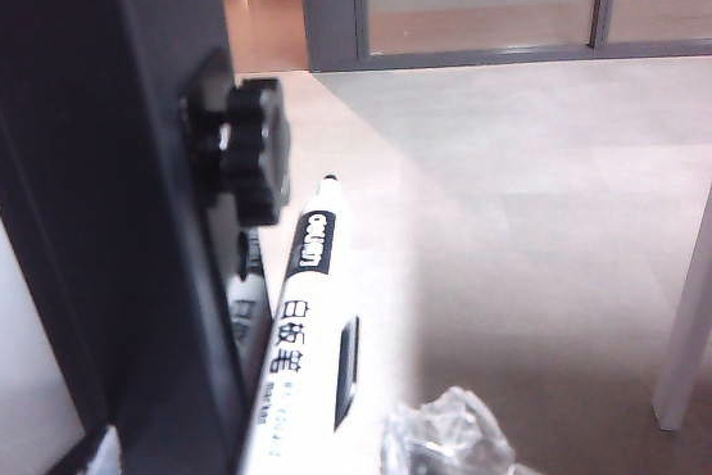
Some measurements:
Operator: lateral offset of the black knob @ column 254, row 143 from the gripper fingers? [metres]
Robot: 0.001 metres right.
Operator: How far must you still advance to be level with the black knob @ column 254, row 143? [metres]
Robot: 0.012 metres.
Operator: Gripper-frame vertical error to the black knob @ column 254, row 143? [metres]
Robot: 0.045 metres up.
